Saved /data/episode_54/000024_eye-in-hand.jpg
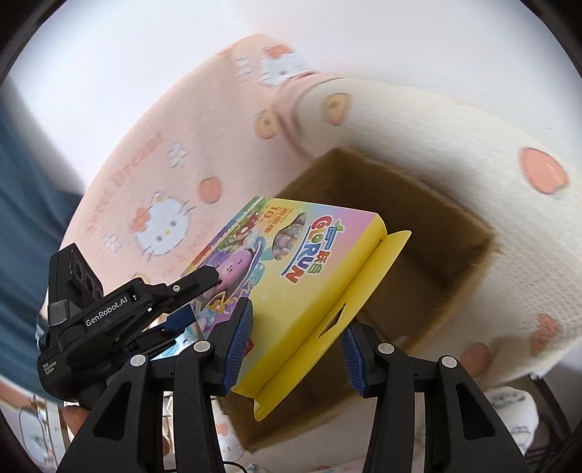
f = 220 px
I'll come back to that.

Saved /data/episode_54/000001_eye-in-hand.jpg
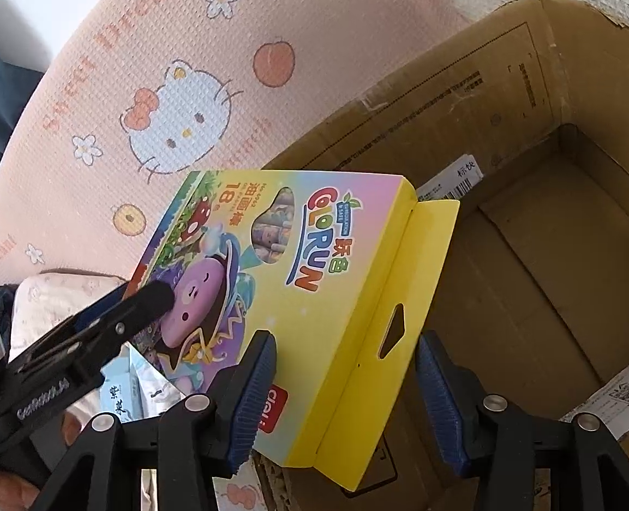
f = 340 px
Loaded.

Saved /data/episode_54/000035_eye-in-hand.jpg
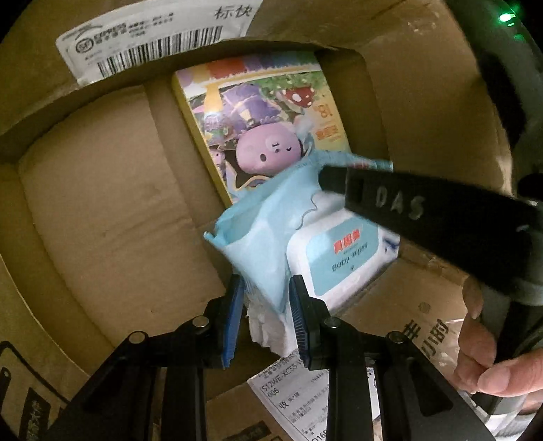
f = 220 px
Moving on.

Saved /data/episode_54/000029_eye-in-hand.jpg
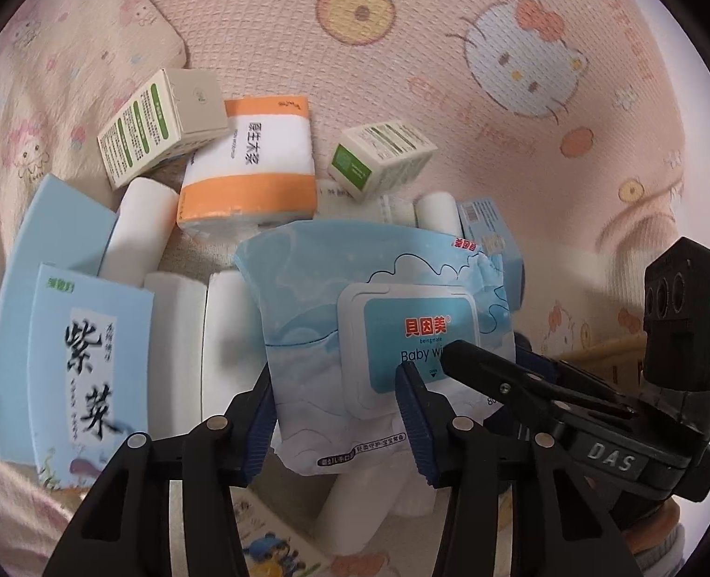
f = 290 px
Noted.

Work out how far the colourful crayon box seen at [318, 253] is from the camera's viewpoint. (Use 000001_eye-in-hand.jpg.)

0.127 m

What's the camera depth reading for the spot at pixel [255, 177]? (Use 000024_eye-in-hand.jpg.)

0.506 m

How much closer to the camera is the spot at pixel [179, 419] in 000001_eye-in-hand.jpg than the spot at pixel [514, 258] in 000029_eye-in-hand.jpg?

0.118 m

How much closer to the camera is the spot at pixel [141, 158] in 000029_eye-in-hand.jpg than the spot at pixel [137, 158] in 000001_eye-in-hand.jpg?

0.297 m

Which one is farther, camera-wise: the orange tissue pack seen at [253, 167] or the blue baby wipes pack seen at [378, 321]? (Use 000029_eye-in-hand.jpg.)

the orange tissue pack

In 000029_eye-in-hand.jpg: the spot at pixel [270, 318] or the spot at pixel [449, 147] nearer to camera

the spot at pixel [270, 318]

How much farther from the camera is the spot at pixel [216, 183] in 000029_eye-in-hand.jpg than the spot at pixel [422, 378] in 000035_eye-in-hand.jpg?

0.103 m

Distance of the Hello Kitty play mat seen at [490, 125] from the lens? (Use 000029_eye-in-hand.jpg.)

0.271 m

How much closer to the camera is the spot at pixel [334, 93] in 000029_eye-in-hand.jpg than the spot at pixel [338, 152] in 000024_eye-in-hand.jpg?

0.073 m

